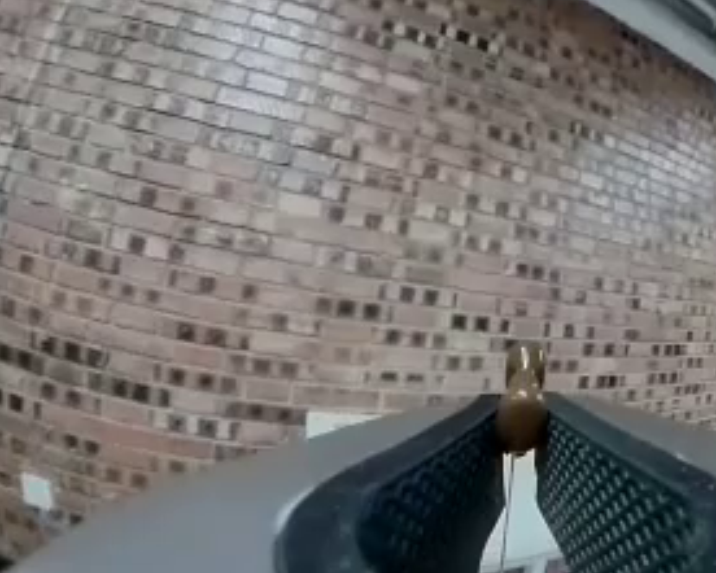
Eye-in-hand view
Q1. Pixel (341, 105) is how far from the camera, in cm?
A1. about 106 cm

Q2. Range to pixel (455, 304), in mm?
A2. about 1138 mm

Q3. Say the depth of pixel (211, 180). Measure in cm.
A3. about 104 cm

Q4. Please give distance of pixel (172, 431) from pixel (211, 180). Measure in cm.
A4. about 65 cm

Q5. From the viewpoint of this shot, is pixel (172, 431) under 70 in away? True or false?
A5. true

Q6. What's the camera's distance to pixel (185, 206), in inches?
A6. about 41 in

